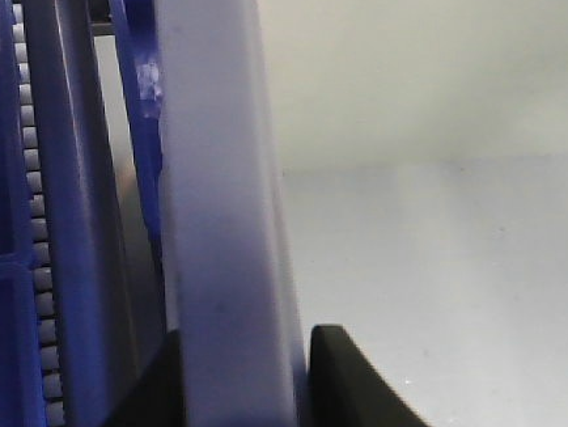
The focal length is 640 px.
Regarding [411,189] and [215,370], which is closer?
[215,370]

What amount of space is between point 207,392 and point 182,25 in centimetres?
6.0

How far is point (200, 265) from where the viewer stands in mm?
95

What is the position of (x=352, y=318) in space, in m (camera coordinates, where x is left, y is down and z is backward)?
(-0.033, 0.051, -0.316)

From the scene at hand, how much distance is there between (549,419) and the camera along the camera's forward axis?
1.031 feet

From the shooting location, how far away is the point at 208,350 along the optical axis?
9.1 cm

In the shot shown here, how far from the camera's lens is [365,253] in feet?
1.08

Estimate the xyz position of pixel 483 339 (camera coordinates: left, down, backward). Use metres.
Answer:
(-0.098, 0.062, -0.325)

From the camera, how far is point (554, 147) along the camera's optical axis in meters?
0.36

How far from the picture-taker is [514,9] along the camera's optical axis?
24.5cm

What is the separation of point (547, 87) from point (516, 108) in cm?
1.7

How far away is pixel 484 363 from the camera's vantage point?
1.051 ft

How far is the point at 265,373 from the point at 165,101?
0.149ft

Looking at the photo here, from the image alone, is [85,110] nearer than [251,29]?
No

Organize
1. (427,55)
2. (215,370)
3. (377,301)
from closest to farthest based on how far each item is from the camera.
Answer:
(215,370)
(427,55)
(377,301)

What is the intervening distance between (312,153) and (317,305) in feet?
0.24

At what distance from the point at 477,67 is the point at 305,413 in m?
0.21

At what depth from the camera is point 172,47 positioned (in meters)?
0.11

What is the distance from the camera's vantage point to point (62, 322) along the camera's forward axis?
11.91 inches

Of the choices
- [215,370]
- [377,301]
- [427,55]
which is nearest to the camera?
[215,370]

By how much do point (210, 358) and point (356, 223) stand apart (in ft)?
0.81

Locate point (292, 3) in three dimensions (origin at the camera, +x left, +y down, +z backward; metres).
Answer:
(-0.003, -0.073, -0.226)

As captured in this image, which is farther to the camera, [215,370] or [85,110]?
[85,110]
